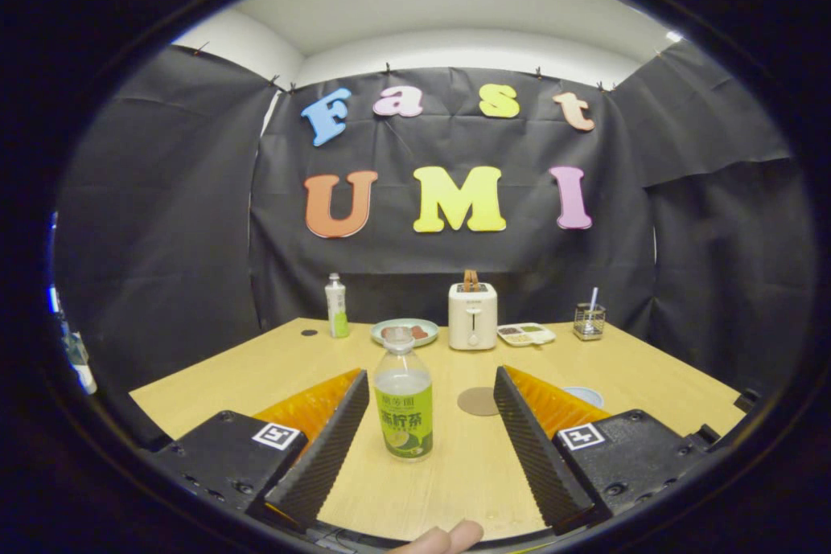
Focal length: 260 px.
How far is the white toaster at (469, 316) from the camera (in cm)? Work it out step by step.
Real size ~ 11.9 cm
Opposite edges: (449, 316), (496, 316)
Size in the image = 496 - 449 = 47 px
Distance from the camera = focal length * real size / size in the image = 260 * 11.9 / 47 = 65.8 cm
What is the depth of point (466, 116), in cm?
94.6
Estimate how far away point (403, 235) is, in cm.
94.7
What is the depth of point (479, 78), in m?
0.930
